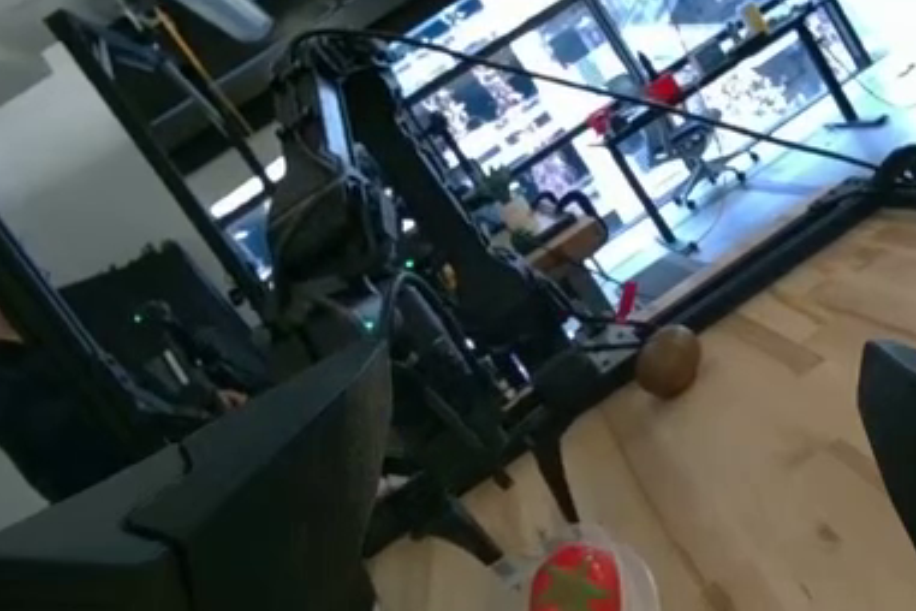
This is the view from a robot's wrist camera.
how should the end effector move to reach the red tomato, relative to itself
1.1cm left, then 26.0cm down, then 22.2cm forward

